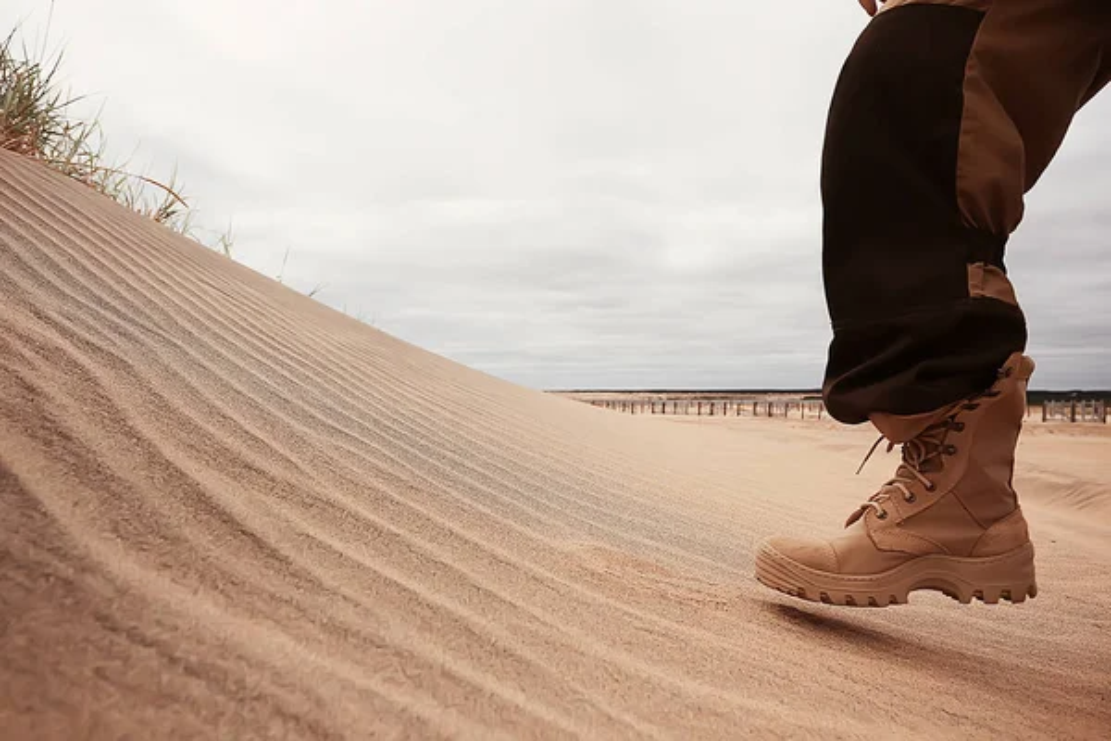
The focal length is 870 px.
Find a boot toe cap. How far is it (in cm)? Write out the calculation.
Pixel: (806, 552)
Opposite edges: (765, 541), (836, 562)
Size in the image = √((836 - 765)² + (562 - 541)²) = 74 px
True size ≈ 8.2 cm
Distance = focal length · true size / size in the image = 870 · 8.2 / 74 = 96.4 cm
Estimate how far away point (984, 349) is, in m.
0.906
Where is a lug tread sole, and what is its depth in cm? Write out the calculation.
Pixel: (904, 580)
Opposite edges: (760, 580), (1034, 577)
Size in the image = √((1034 - 760)² + (580 - 577)²) = 274 px
True size ≈ 29.7 cm
Distance = focal length · true size / size in the image = 870 · 29.7 / 274 = 94.3 cm
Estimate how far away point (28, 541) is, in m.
0.644
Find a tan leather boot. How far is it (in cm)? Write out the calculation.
Pixel: (926, 515)
Opposite edges: (815, 601), (1030, 371)
Size in the image = √((1030 - 815)² + (601 - 371)²) = 315 px
True size ≈ 34.2 cm
Distance = focal length · true size / size in the image = 870 · 34.2 / 315 = 94.5 cm
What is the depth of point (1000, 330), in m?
0.907
